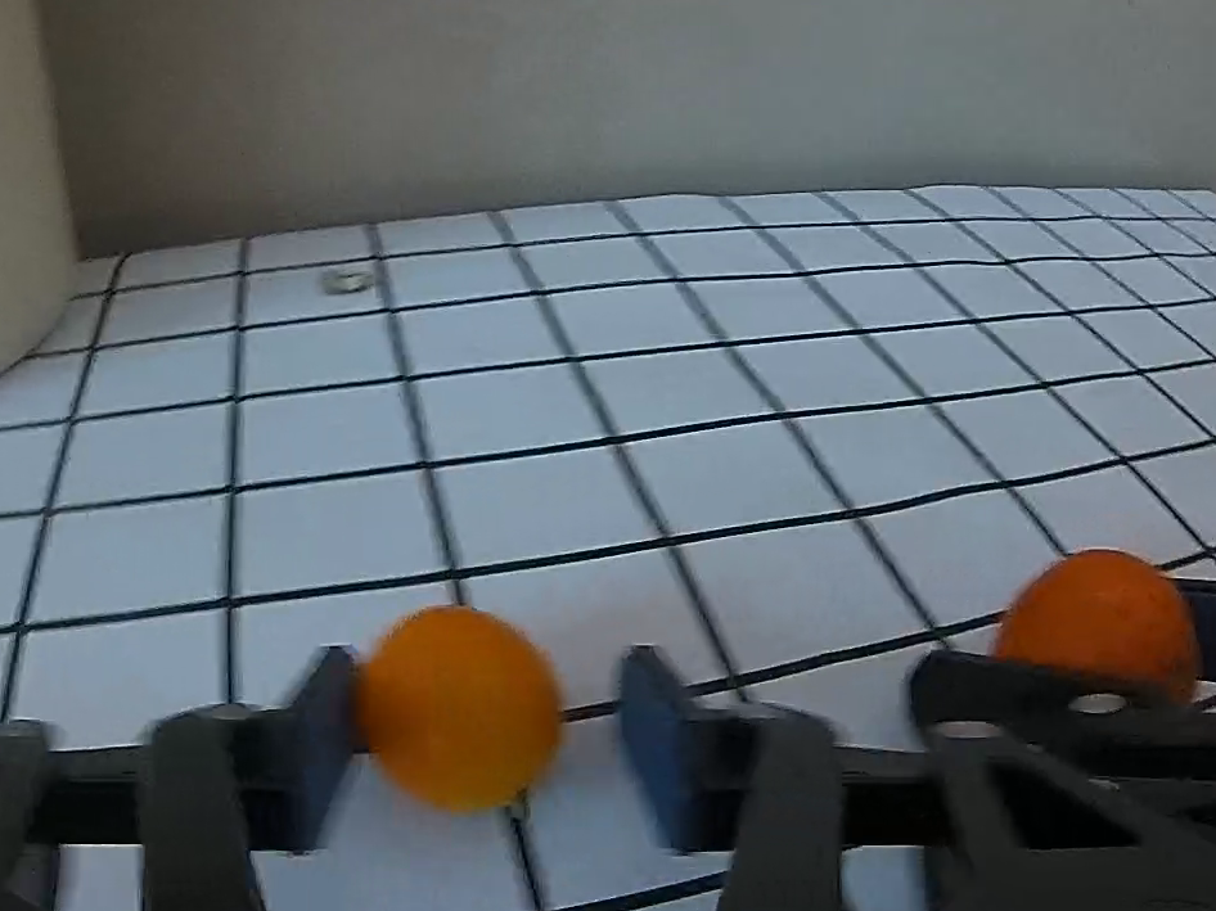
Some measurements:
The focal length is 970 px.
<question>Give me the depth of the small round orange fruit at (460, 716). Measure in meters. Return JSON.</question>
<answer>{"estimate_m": 0.132}</answer>
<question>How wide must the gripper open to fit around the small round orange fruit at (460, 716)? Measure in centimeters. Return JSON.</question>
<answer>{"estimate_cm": 3.0}</answer>
